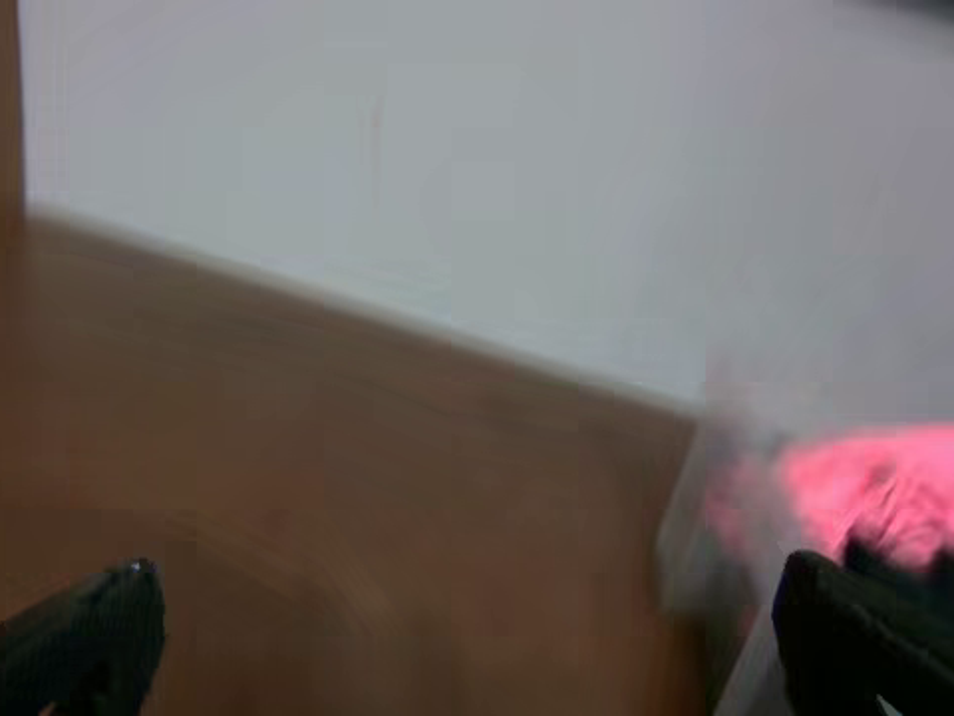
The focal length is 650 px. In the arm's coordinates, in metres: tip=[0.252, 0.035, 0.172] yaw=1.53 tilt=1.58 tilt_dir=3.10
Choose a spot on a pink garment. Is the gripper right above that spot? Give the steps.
Pink garment: at (909, 488)
Spot straight below the gripper: below the image
Error right in the image ≈ 0.251 m
Error up in the image ≈ 0.184 m
Image right, in the arm's axes = (cos(yaw), sin(yaw)) = (cos(1.53), sin(1.53)) = (0.041, 0.999)
Image up, in the arm's axes = (-sin(yaw), cos(yaw)) = (-0.999, 0.041)
Move = error right × image right + error up × image up = 0.251 × (0.041, 0.999) + 0.184 × (-0.999, 0.041) = (-0.174, 0.258) m
Target = tip + move = (0.252, 0.035) + (-0.174, 0.258) = (0.078, 0.293) m
Distance to move = √((-0.174)² + 0.258²) = 0.311 m
Lined up (within 0.02 m)? 0.311 ≥ 0.02, so no
